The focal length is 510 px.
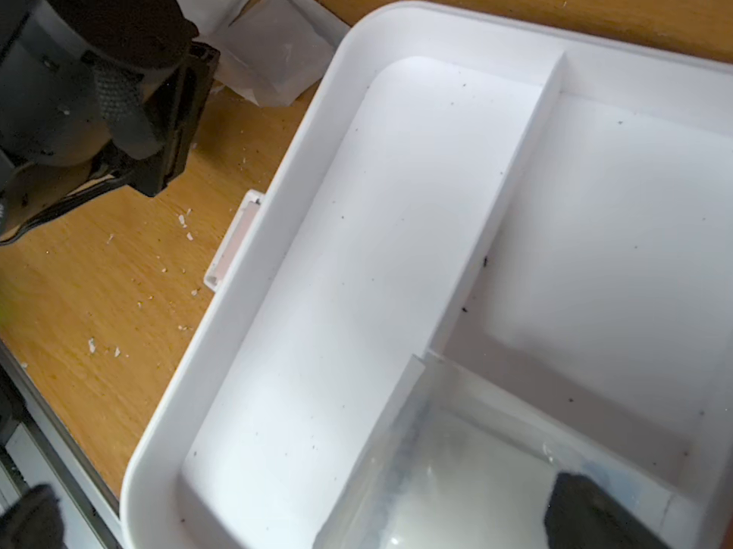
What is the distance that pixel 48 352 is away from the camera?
14.53 inches

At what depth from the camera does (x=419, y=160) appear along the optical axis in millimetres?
201

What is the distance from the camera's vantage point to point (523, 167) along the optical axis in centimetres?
18.7

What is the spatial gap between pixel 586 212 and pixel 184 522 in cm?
18.3

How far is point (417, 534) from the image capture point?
0.568ft

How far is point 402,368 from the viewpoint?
0.617ft

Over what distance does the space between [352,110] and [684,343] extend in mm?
132

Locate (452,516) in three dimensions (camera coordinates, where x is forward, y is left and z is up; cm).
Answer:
(17.2, -2.5, -6.9)

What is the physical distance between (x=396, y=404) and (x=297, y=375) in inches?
1.84

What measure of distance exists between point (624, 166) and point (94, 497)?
35.3 cm

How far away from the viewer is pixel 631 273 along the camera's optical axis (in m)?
0.176

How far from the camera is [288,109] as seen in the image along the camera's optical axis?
0.352 m

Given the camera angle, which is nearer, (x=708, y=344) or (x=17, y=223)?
(x=708, y=344)

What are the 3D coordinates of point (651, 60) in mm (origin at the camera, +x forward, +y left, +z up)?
(163, -86, 62)

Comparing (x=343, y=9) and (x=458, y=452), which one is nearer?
(x=458, y=452)

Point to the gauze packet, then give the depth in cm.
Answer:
[427,516], 17.3 cm

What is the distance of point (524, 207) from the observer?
18.8cm
